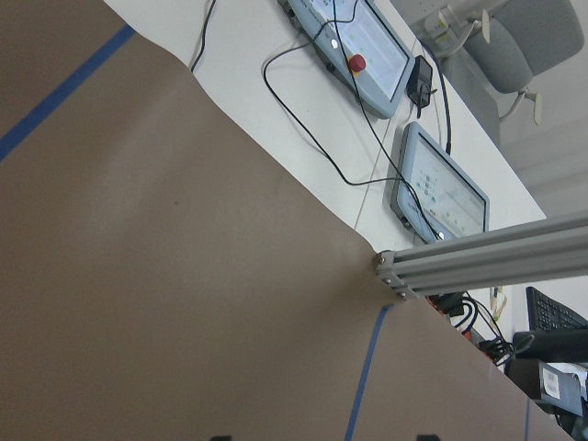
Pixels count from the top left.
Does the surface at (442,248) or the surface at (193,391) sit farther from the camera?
the surface at (442,248)
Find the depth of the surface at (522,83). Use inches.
around 83.3 inches
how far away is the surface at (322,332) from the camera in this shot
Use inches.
around 17.6 inches
